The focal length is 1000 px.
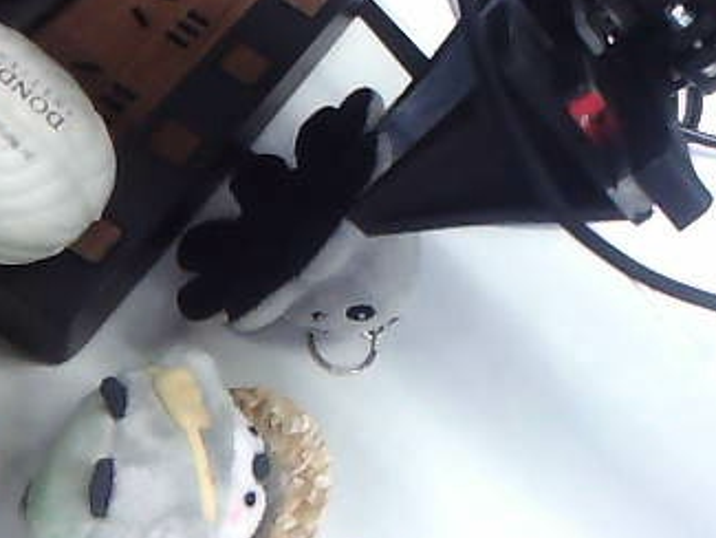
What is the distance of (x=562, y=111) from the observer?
23.2cm

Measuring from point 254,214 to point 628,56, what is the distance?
0.487 feet

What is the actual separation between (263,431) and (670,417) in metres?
0.178

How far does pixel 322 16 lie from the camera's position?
1.225 ft

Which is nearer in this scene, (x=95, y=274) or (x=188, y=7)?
(x=95, y=274)

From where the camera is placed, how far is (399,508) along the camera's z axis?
0.338 metres

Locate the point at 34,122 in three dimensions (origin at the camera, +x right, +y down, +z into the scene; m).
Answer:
(-0.083, -0.038, 0.269)

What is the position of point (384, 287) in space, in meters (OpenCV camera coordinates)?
(0.008, 0.006, 0.323)

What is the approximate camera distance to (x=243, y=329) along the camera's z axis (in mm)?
327

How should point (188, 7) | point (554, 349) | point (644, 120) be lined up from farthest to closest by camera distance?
point (554, 349)
point (188, 7)
point (644, 120)

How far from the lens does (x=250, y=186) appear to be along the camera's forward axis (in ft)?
1.149

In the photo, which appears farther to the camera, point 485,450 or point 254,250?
point 485,450

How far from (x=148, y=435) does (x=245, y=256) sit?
0.273 feet

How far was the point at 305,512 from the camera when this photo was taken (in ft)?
0.916

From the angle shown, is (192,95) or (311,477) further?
(192,95)

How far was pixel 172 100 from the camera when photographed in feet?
1.109

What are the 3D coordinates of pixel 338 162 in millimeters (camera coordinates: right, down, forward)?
(-6, -33, 313)

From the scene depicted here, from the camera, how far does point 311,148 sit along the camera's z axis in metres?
0.330

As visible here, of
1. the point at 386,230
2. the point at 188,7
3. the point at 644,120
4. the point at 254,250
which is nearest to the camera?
the point at 644,120

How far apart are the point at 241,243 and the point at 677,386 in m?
0.187

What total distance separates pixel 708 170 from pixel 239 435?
0.951ft

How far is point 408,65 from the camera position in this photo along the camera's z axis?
42.9 cm
